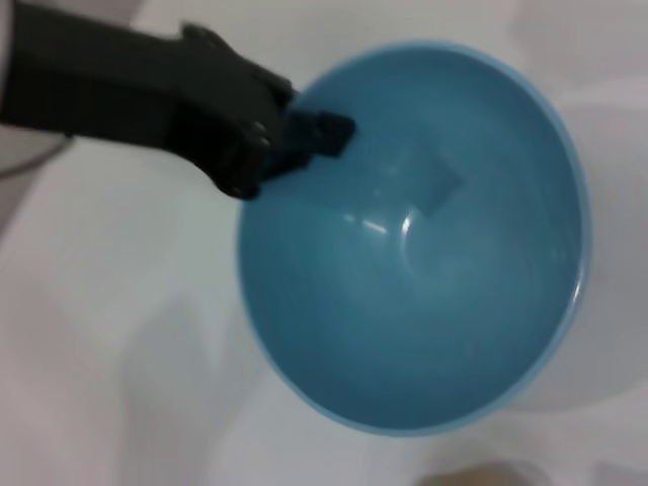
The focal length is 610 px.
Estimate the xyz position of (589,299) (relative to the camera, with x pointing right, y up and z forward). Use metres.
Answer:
(0.118, -0.025, 0.282)

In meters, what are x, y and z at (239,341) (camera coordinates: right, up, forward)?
(-0.058, -0.062, 0.391)

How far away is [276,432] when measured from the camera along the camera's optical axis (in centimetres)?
34.9

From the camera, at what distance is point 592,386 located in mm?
266

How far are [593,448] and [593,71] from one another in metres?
0.191

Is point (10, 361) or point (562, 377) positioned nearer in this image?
point (562, 377)

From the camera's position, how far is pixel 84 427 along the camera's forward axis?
1.451ft

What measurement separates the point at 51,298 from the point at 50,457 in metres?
0.140

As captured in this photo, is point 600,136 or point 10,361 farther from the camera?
point 10,361

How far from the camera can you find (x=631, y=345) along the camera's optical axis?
0.265 metres

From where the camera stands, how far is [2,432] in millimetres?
496

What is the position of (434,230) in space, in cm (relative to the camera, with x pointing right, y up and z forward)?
(5.2, 0.7, 30.7)

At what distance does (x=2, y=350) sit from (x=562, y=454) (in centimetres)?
47.7

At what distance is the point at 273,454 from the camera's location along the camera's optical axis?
34.4cm

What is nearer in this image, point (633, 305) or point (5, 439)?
point (633, 305)

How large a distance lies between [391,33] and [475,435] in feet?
0.893

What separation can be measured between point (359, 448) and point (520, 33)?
25.1 centimetres

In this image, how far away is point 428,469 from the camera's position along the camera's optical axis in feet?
0.960

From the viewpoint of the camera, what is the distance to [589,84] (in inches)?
12.77

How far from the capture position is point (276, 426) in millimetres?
350

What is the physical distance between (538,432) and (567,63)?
0.645 feet
